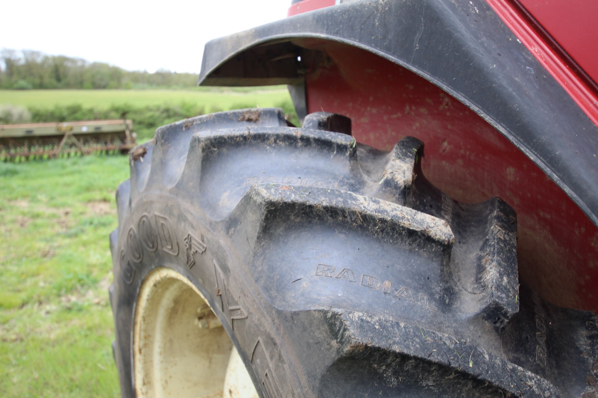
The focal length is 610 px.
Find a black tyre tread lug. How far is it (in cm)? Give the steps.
Pixel: (333, 211)
Edge pixels: (238, 206), (448, 224)
Apparent size = sqrt((448 - 238)**2 + (224 - 206)**2) = 211 px
True size ~ 22.0 cm
Distance from the camera = focal length * true size / apparent size = 610 * 22.0 / 211 = 63.6 cm
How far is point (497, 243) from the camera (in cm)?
64.8
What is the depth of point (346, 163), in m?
0.742
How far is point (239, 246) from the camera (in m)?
0.679
